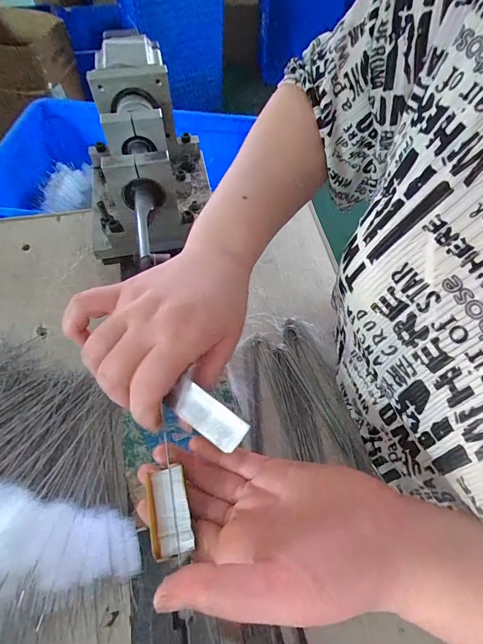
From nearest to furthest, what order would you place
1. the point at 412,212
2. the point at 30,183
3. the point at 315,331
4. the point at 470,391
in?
the point at 470,391 < the point at 412,212 < the point at 315,331 < the point at 30,183

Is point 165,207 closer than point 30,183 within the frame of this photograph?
Yes

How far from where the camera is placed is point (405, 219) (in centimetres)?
20.1

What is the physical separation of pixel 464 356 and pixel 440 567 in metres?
0.099

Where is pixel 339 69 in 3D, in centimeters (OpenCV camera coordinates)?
(7.3, -18.8, 26.5)

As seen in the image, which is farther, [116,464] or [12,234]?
[12,234]

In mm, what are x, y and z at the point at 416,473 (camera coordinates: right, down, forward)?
(125, 108, 254)

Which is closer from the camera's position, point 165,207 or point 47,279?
point 165,207

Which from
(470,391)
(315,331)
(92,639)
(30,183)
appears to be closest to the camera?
(470,391)

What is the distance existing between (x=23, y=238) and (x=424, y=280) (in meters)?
0.530

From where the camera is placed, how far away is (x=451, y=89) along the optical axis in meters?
0.185

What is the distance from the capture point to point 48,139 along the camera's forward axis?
936mm

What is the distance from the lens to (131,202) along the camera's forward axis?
35.6 cm

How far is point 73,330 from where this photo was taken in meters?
0.222

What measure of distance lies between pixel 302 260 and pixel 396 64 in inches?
11.19

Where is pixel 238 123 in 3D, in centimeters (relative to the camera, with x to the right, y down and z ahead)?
(-0.7, -51.8, 92.7)

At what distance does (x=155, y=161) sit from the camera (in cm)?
32.5

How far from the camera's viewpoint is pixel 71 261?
49.5cm

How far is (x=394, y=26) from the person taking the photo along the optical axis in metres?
0.221

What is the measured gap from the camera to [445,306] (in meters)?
0.187

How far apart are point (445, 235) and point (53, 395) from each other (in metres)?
0.370

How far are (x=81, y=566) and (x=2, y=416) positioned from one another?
0.174m

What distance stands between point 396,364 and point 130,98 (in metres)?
0.400
